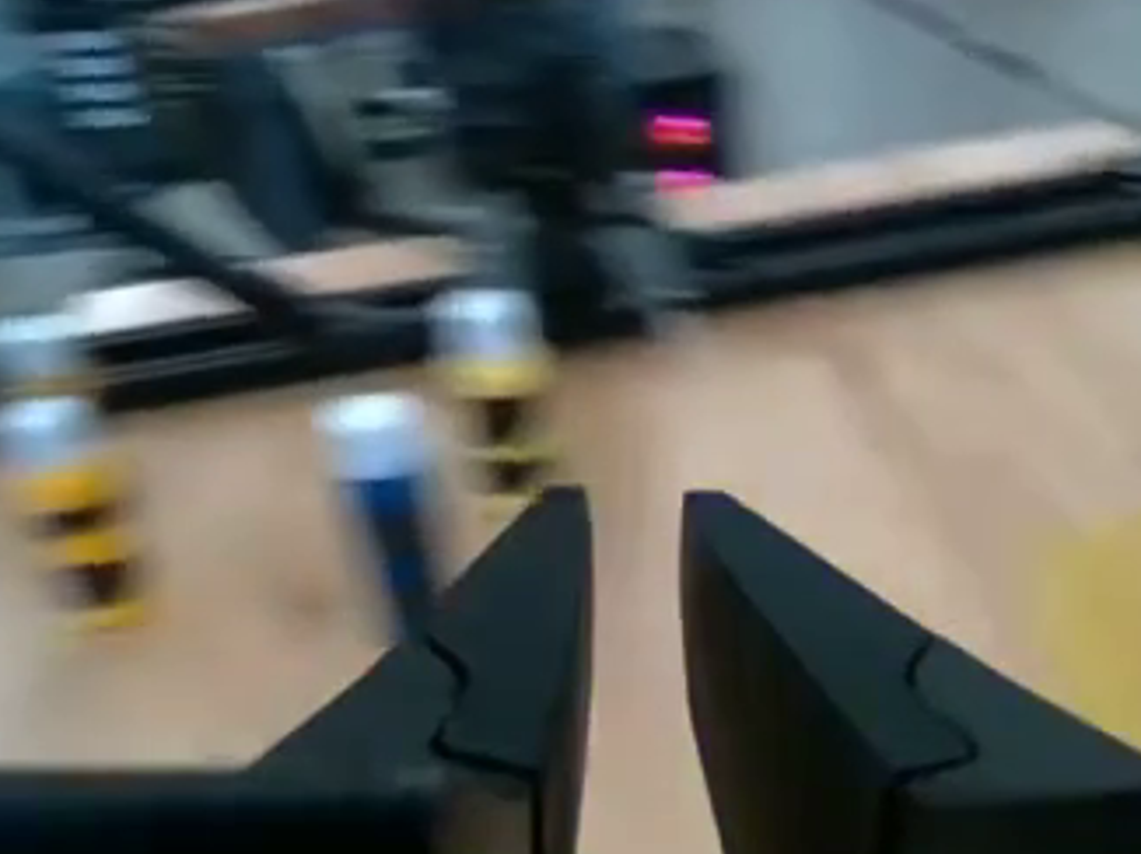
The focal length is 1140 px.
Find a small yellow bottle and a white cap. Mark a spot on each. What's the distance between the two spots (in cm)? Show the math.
Small yellow bottle: at (47, 439), depth ≈ 43.9 cm
White cap: at (376, 421), depth ≈ 40.2 cm
Offset in the image plane ≈ 13.3 cm
Depth offset = 43.9 - 40.2 = 3.7 cm
Total distance = √(offset in the image plane² + depth offset²) = √(13.3² + 3.7²) = 13.8 cm
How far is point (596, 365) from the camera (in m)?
0.61
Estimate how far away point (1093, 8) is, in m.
3.84
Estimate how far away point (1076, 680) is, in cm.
37.2
